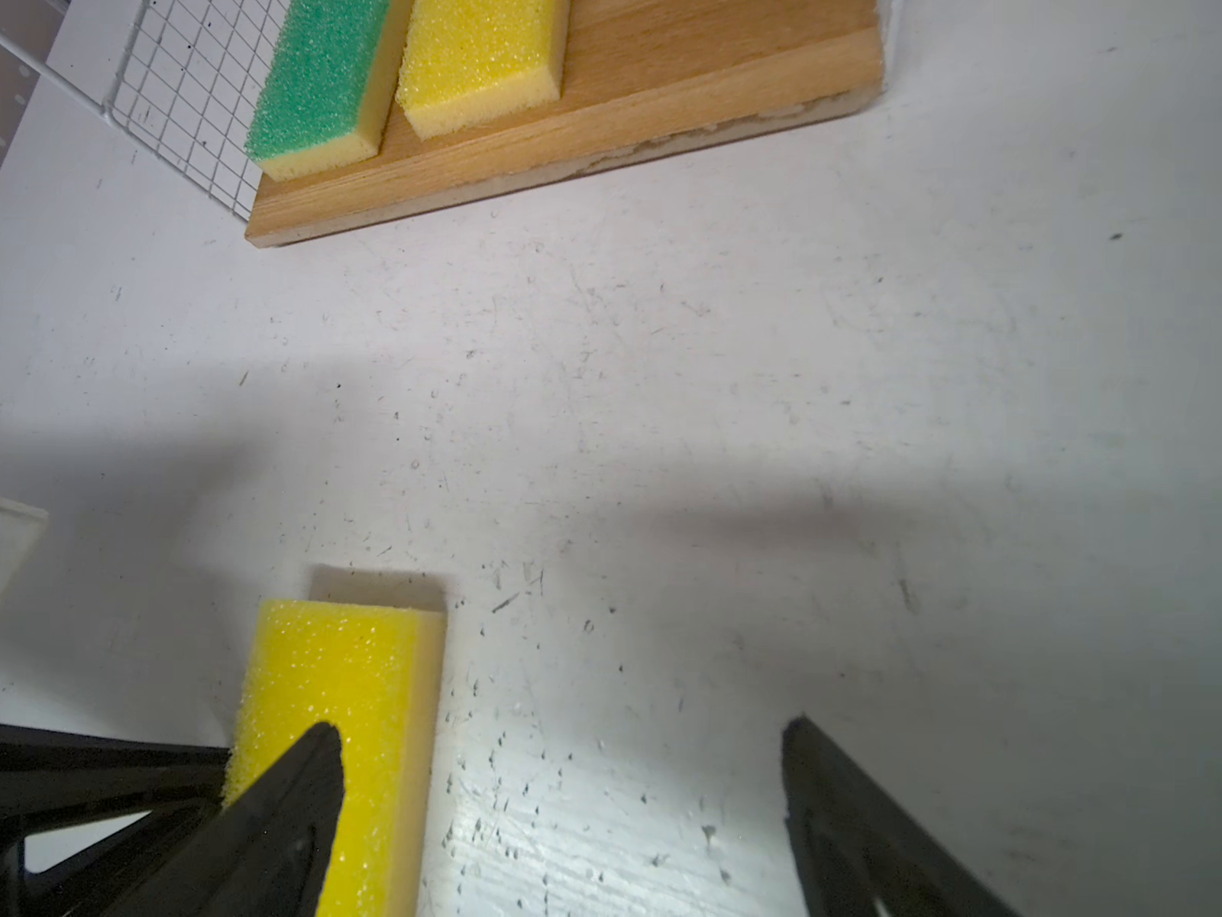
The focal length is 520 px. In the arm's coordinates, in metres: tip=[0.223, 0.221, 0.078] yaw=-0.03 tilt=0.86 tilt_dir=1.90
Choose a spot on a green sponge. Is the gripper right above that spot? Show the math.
Green sponge: at (327, 93)
Spot straight below the gripper: (643, 700)
Offset right in the picture ≈ -0.126 m
Offset up in the picture ≈ 0.242 m
Picture right, in the arm's axes = (cos(yaw), sin(yaw)) = (cos(-0.03), sin(-0.03)) = (1.000, -0.030)
Picture up, in the arm's axes = (-sin(yaw), cos(yaw)) = (0.030, 1.000)
Move = offset right × picture right + offset up × picture up = -0.126 × (1.000, -0.030) + 0.242 × (0.030, 1.000) = (-0.119, 0.246) m
New position = tip + move = (0.223, 0.221) + (-0.119, 0.246) = (0.104, 0.467) m
Length of the move = √((-0.119)² + 0.246²) = 0.273 m
Lined up (within 0.02 m)? 0.273 ≥ 0.02, so no
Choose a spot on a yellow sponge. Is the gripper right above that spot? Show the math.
Yellow sponge: at (484, 49)
Spot straight below the gripper: (643, 700)
Offset right in the picture ≈ -0.042 m
Offset up in the picture ≈ 0.227 m
Picture right, in the arm's axes = (cos(yaw), sin(yaw)) = (cos(-0.03), sin(-0.03)) = (1.000, -0.030)
Picture up, in the arm's axes = (-sin(yaw), cos(yaw)) = (0.030, 1.000)
Move = offset right × picture right + offset up × picture up = -0.042 × (1.000, -0.030) + 0.227 × (0.030, 1.000) = (-0.035, 0.228) m
New position = tip + move = (0.223, 0.221) + (-0.035, 0.228) = (0.188, 0.449) m
Length of the move = √((-0.035)² + 0.228²) = 0.231 m
Lined up (within 0.02 m)? 0.231 ≥ 0.02, so no
